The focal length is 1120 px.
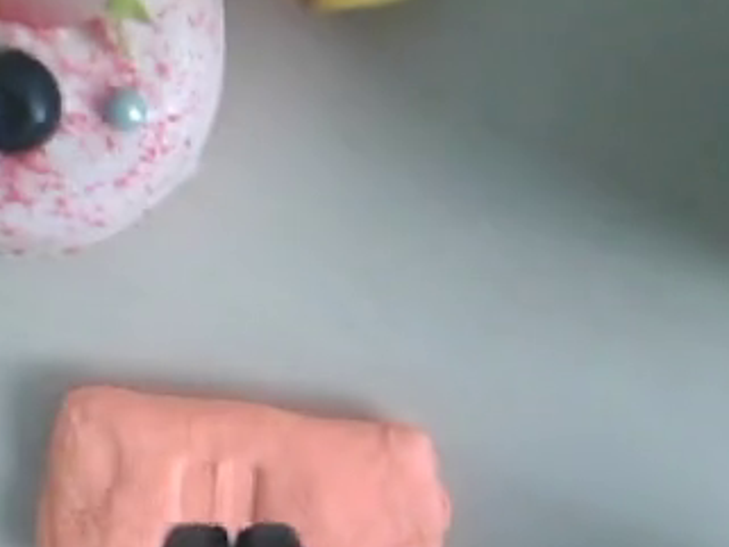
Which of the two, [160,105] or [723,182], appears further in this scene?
[723,182]

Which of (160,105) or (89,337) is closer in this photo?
(160,105)

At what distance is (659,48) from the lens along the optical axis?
0.704ft

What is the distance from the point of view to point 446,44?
0.696 feet

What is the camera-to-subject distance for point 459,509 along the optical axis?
0.714 feet

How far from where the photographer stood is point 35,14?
161mm

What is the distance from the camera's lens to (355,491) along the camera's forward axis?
8.07 inches

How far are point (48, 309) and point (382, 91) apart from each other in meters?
0.08

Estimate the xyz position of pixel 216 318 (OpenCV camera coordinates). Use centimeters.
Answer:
(-2.8, 0.9, 21.3)

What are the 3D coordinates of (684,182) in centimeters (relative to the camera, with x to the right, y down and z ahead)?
(5.8, -1.7, 21.7)

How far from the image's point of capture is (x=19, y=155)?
167mm

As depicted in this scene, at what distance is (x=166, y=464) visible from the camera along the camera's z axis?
0.20 metres

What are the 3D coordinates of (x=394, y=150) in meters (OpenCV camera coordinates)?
(0.005, -0.023, 0.213)

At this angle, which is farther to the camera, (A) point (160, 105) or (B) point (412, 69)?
(B) point (412, 69)

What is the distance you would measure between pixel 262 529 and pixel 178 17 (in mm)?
91

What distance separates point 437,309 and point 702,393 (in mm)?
51

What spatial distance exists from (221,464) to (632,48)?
107mm

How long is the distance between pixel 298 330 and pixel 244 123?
0.04 m

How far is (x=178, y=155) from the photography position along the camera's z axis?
0.18 meters

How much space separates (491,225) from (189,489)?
0.246 feet

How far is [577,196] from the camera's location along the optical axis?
0.22 meters
